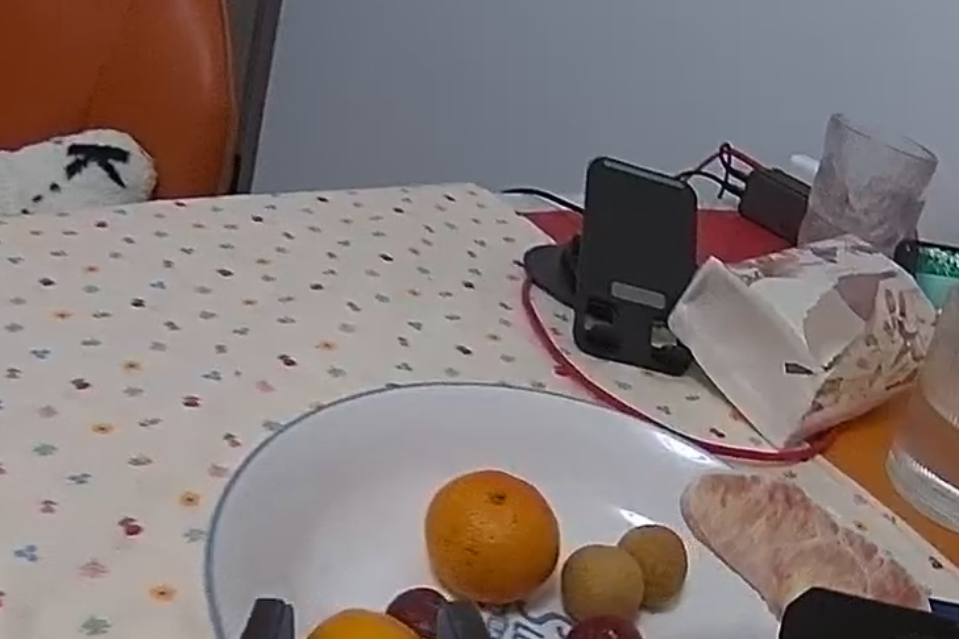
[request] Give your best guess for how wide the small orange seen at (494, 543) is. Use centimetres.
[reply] 4.1cm
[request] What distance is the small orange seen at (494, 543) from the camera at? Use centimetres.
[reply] 29.3cm
